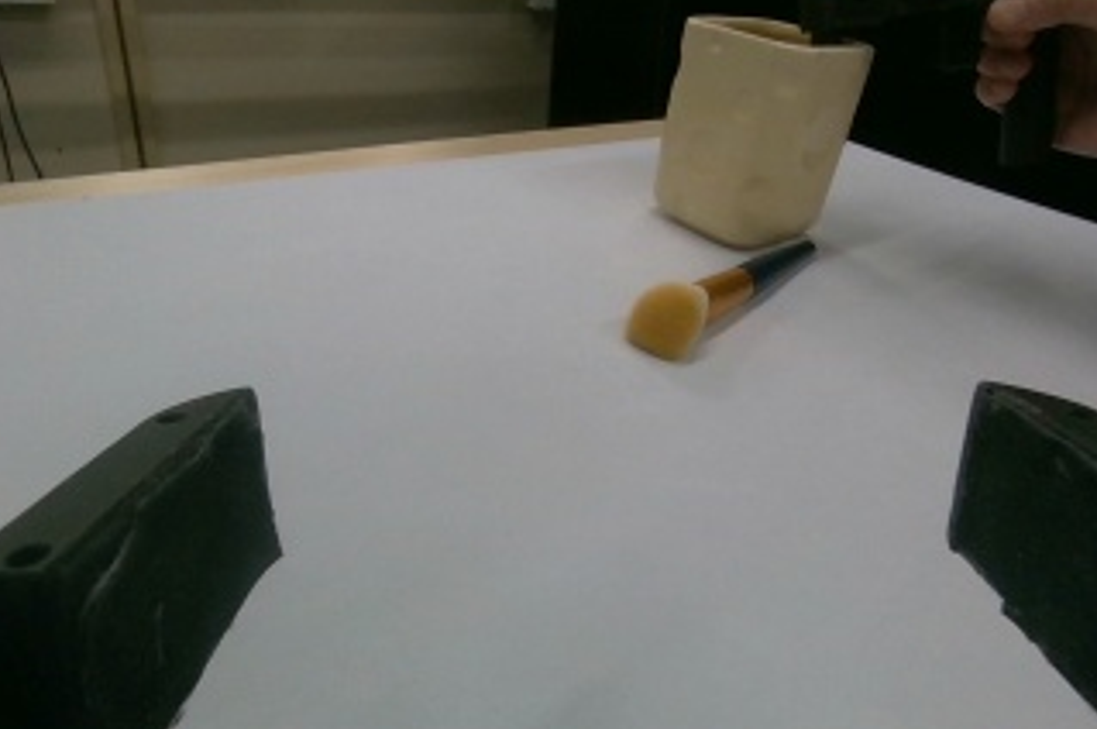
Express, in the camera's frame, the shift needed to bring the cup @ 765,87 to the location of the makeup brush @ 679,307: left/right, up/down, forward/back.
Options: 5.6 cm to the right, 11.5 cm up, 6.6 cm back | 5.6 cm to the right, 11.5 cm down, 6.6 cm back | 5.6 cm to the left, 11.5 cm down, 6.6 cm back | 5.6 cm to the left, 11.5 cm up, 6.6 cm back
5.6 cm to the left, 11.5 cm down, 6.6 cm back
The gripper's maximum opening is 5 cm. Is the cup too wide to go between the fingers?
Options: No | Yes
Yes
